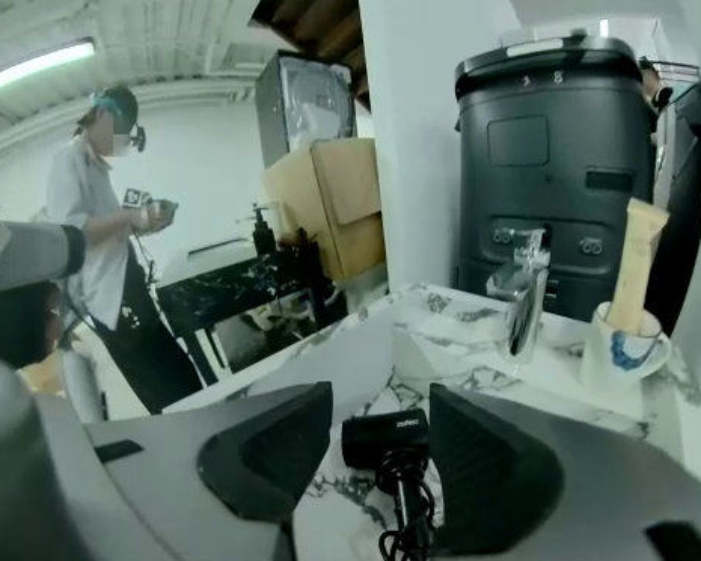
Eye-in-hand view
Find any marbled sink counter. Give the pixel, then the depth in centimeters. Don't guess: give "unknown" if it isn't shown.
(x=460, y=321), 36.2 cm
What's the distance from my viewpoint to the spot at (x=406, y=94) (centimeters)?
59.7 cm or so.
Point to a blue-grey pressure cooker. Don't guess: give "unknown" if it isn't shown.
unknown
The spot at (x=263, y=134) is how far from the camera (centimeters)?
The camera is 148.3 cm from the spot at (x=263, y=134).
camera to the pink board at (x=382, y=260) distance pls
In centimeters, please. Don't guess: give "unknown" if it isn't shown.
unknown
